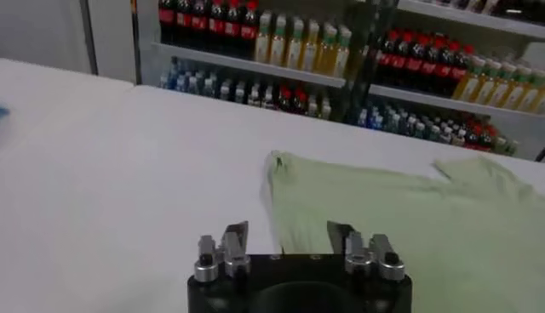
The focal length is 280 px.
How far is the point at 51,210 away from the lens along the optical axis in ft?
1.021

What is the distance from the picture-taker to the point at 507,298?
332mm

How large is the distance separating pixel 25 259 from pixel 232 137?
32.8cm

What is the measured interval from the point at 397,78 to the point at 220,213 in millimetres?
1243

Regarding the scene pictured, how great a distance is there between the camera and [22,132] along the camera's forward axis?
1.363 feet

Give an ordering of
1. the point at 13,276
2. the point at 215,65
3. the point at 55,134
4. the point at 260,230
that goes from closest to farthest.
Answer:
the point at 13,276 < the point at 260,230 < the point at 55,134 < the point at 215,65

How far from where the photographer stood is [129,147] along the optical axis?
0.432m

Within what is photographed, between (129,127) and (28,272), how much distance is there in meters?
0.279

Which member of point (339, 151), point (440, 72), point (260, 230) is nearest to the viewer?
point (260, 230)

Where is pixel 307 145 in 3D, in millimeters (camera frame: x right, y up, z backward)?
(67, 29, -538)

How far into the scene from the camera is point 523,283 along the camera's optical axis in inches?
13.91

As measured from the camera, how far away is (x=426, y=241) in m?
0.383

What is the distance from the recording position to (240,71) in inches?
59.93

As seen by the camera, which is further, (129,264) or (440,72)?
(440,72)

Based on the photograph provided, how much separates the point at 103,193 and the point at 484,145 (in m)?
1.682

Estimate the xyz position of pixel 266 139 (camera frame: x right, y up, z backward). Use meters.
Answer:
(-0.012, 0.040, -0.528)

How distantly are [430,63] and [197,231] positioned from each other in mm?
1343

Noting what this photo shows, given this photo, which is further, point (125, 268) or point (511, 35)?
point (511, 35)

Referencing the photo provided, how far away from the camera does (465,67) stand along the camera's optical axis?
1266 millimetres

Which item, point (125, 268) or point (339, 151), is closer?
point (125, 268)

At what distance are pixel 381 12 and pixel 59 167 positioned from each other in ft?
3.793

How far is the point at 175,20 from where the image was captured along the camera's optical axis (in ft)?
3.979

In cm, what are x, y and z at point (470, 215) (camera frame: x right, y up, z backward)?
(31.7, -8.7, -44.6)
